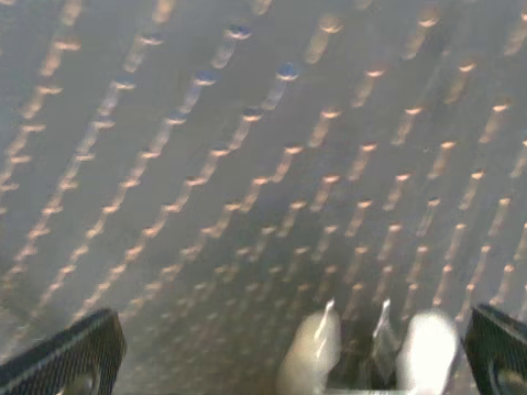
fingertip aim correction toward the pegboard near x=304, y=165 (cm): 0.3 to the right / 2.8 up
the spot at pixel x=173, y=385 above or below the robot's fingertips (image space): below
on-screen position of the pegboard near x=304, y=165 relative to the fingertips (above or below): above
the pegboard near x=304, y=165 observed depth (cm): 12.9
